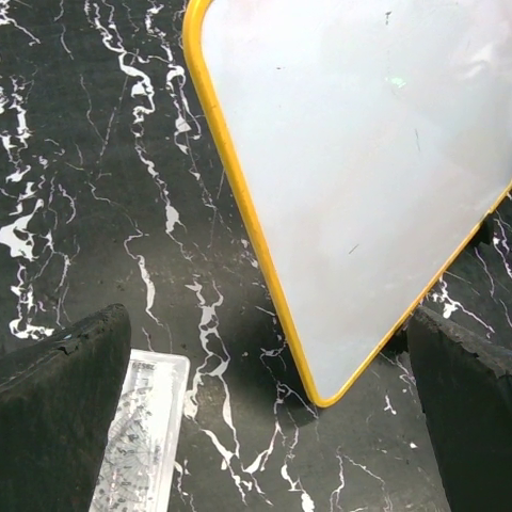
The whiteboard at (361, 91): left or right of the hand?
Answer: right
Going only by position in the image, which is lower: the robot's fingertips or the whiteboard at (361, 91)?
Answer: the robot's fingertips
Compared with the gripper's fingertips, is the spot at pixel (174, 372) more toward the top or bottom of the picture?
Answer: bottom
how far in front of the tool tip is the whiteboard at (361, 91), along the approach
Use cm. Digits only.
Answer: 15.8
